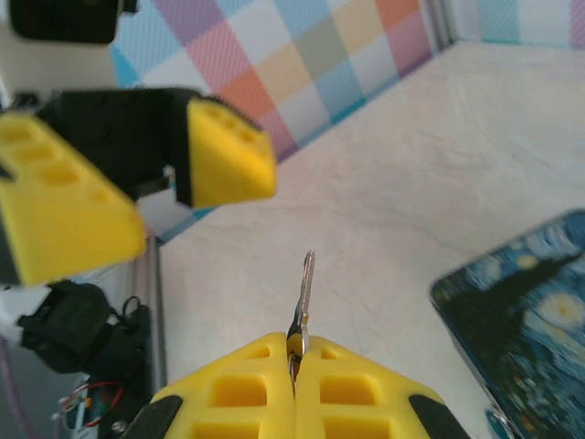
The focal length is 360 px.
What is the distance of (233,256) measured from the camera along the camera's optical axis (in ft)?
1.801

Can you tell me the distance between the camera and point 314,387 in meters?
0.067

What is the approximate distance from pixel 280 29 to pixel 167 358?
0.568 m

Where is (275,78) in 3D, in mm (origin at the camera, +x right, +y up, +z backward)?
(-24, 269, -677)

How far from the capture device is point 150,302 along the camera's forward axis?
0.567m

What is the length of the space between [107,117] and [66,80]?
0.023m

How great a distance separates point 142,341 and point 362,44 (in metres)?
0.654

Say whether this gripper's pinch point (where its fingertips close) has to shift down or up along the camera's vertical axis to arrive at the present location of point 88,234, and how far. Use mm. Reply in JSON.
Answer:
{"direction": "up", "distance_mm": 31}

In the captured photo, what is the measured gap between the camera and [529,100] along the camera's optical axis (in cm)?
47.2

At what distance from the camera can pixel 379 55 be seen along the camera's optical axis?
0.725m

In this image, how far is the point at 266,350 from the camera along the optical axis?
0.270 ft

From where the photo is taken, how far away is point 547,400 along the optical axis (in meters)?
0.187

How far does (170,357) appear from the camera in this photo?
458mm

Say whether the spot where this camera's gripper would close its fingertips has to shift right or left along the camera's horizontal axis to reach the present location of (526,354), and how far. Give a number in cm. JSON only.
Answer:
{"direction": "right", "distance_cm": 13.7}

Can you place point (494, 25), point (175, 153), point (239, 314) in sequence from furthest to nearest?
point (494, 25) > point (239, 314) > point (175, 153)

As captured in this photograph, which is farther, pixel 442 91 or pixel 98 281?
pixel 98 281

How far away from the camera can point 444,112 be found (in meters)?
0.545

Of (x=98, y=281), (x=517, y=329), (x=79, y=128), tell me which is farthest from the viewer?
(x=98, y=281)

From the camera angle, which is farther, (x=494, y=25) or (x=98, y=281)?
(x=98, y=281)

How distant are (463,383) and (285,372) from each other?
0.268 m

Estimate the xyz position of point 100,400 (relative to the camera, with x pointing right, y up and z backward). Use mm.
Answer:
(-237, -226, -448)

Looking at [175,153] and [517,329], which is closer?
[175,153]

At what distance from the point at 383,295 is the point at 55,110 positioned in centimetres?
32.0

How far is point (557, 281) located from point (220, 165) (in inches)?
8.64

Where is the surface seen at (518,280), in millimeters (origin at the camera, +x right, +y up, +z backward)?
(154, -40, -238)

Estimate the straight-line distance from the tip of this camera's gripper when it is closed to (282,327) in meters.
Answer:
0.324

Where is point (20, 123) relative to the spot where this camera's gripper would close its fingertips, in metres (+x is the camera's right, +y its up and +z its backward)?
(-0.092, 0.068, -0.028)
